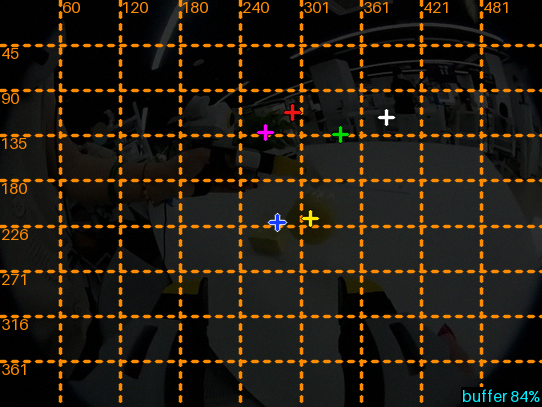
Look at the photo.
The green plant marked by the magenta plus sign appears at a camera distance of 83 cm.
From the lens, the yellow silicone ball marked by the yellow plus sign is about 24 cm away.
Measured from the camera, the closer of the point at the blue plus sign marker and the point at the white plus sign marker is the point at the blue plus sign marker.
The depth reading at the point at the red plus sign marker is 519 cm.
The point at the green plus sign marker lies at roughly 302 cm from the camera.
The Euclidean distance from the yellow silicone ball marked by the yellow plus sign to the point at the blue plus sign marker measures 20 cm.
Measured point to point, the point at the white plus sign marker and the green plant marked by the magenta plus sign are 269 cm apart.
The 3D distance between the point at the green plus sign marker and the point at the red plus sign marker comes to 276 cm.
